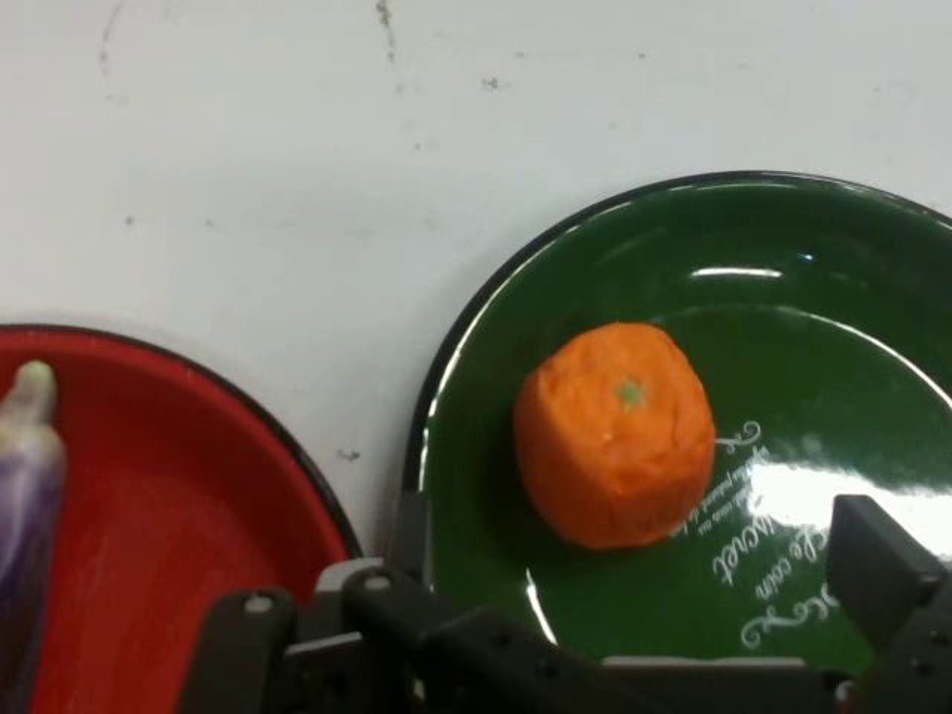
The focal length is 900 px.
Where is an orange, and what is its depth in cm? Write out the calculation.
Position in the image: (615, 435)
Edges: (584, 332), (644, 545)
Span in the image = √((644 - 584)² + (545 - 332)²) = 221 px
Real span ≈ 6.5 cm
Depth = focal length × real span / span in the image = 900 × 6.5 / 221 = 26.5 cm
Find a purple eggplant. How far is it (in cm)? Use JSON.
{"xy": [26, 475], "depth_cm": 26.2}
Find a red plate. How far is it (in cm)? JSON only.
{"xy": [164, 552], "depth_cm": 28.0}
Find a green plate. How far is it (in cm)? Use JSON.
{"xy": [491, 432], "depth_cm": 28.4}
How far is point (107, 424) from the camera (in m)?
0.286
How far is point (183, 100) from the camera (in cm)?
35.7
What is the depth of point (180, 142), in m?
0.349
